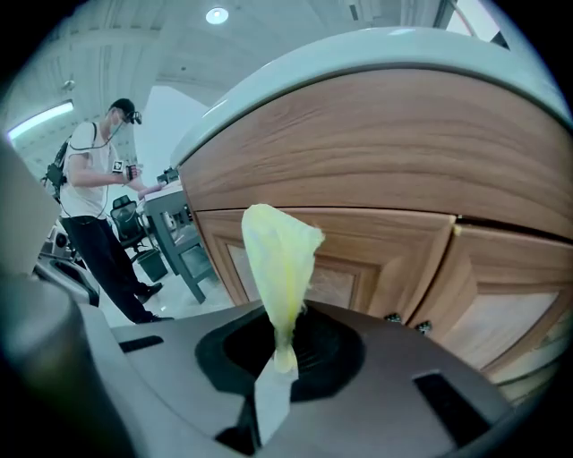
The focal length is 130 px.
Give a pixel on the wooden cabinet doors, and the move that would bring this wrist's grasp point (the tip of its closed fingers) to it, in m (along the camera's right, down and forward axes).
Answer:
(367, 268), offset (0.061, -0.028, -0.026)

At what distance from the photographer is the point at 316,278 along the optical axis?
11.5 cm

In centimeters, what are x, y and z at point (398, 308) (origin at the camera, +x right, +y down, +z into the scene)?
(8.5, 5.8, 7.7)

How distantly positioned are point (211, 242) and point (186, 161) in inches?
4.85

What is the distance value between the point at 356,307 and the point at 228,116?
0.187 metres

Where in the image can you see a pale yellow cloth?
(278, 259)

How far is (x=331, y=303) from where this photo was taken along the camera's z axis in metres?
0.119

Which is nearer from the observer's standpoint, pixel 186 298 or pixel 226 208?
pixel 226 208

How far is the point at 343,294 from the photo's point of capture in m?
0.105

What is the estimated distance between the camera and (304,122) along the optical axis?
2.43 inches

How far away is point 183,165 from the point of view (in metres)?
0.148

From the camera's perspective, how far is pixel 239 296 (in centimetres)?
23.6

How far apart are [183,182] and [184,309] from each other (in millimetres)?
1048

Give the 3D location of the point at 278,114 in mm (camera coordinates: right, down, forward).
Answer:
(-4, -70, 66)

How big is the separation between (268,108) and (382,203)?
87 mm

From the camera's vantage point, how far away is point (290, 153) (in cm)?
7.4

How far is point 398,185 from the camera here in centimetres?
5.3

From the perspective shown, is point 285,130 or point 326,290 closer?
point 285,130

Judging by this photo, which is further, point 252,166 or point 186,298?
point 186,298
